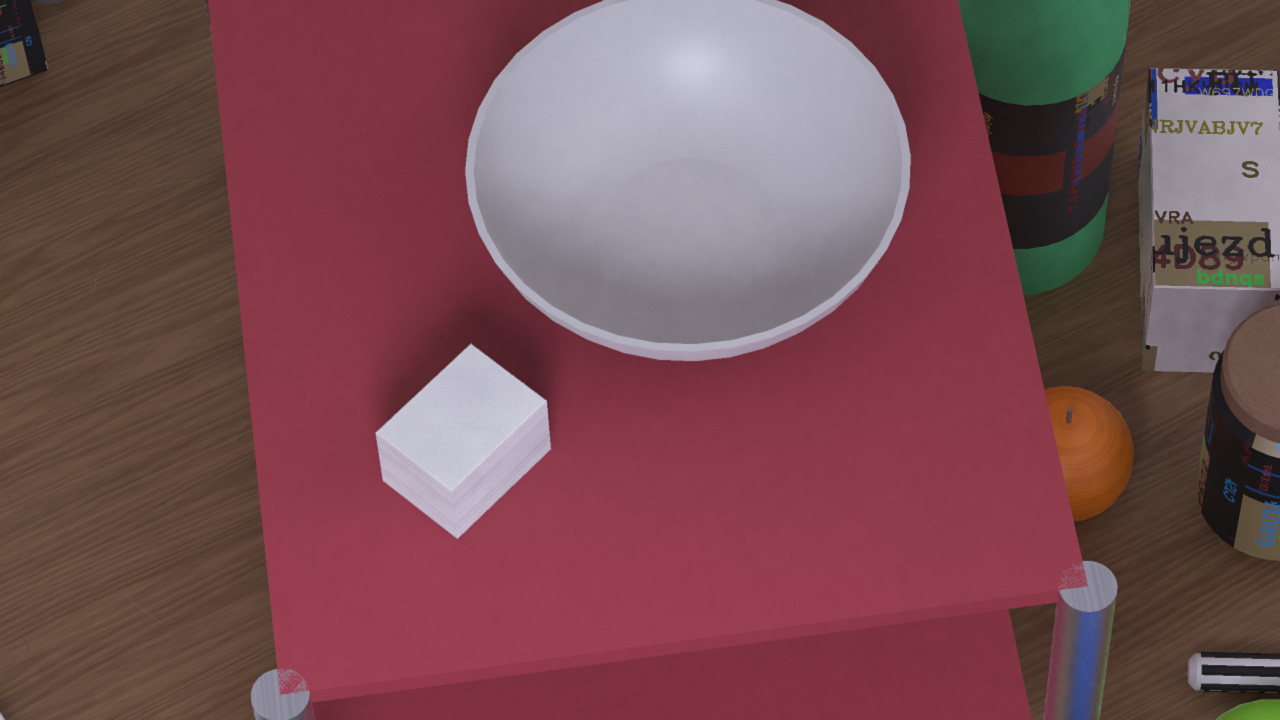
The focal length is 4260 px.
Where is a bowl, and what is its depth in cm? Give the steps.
Location: (688, 174)
Opposite edges: (466, 180), (909, 180)
Apparent size = 909 - 466 = 443 px
Actual size ≈ 15.8 cm
Distance = focal length · actual size / apparent size = 4260 · 15.8 / 443 = 151.9 cm
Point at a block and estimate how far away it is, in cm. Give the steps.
Location: (464, 440)
Opposite edges: (405, 496), (523, 383)
Apparent size = √((523 - 405)² + (496 - 383)²) = 163 px
Actual size ≈ 5.8 cm
Distance = focal length · actual size / apparent size = 4260 · 5.8 / 163 = 151.6 cm
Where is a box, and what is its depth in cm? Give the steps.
Location: (1206, 211)
Opposite edges: (1209, 69), (1209, 371)
Apparent size = 371 - 69 = 302 px
Actual size ≈ 14.2 cm
Distance = focal length · actual size / apparent size = 4260 · 14.2 / 302 = 200.3 cm
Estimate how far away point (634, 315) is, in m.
1.54
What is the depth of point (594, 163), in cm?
157.2
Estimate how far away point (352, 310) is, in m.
1.55
